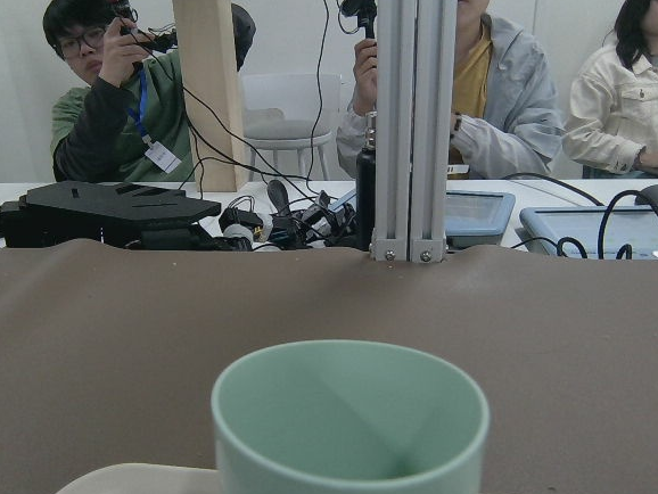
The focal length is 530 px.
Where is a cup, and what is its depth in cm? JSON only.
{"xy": [339, 433], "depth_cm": 18.5}
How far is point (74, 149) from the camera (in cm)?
127.3
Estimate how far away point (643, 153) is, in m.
1.681
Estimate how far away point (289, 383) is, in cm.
18.0
